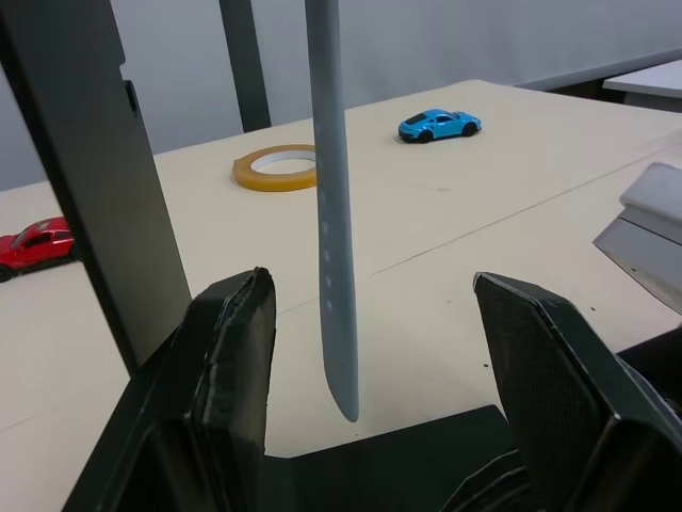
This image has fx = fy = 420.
When you look at this picture and think about how far things are from the camera, which would you say is nearer, point <259, 430> or point <263, 102>?
=> point <259, 430>
Where along the depth axis is point <115, 69>, counting from the camera (centimeters)? Number only.
=> 8.0
what depth is point <227, 82> at
Report lengths in centimeters. Number only.
=> 70.9
please estimate depth for point <152, 366>
Report lengths in centimeters. Number only.
=> 6.1
Could you tell me how far apart point <128, 349> and point <259, 430> really are (centimeters)? Number only.
=> 2.7
Estimate the camera's range to point <128, 349>. Report lengths in centimeters. Number only.
=> 6.3
